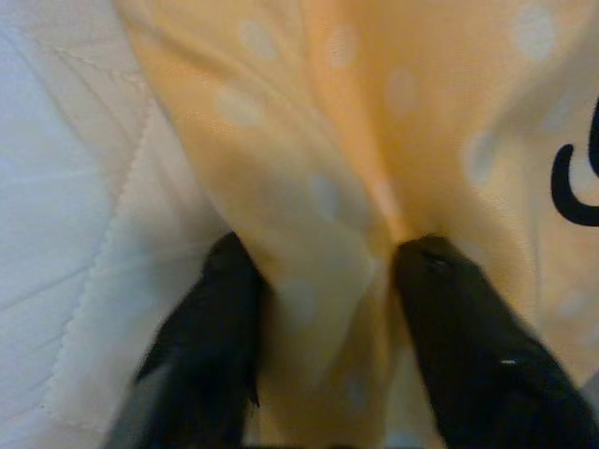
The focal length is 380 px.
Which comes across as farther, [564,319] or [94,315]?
[564,319]

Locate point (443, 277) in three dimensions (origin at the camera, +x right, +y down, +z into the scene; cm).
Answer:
(2.7, 1.0, 7.4)

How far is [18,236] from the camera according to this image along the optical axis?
7.7cm

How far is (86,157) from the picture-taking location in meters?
0.085

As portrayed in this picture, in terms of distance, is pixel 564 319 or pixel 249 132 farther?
pixel 564 319

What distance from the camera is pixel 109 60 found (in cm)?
8.2

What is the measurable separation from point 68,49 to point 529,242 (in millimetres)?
114

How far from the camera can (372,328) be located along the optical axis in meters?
0.086

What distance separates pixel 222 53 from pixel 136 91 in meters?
0.022

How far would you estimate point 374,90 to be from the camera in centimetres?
8.8

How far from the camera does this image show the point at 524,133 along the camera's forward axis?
0.092 metres

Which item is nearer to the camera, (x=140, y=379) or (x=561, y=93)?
(x=140, y=379)

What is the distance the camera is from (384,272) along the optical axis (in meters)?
0.088

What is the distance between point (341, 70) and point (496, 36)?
0.033 m

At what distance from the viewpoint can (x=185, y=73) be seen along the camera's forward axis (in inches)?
2.99

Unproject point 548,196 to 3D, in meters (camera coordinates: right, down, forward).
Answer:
(0.071, -0.008, 0.109)

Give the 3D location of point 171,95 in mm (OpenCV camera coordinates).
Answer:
(-27, -27, 78)

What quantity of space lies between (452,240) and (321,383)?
0.044 meters

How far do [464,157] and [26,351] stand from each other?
100 mm

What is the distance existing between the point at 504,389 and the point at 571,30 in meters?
0.072

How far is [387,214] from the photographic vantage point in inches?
3.58

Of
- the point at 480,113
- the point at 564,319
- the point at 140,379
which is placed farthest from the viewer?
the point at 564,319

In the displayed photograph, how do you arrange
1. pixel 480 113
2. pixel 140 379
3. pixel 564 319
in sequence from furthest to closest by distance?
1. pixel 564 319
2. pixel 480 113
3. pixel 140 379
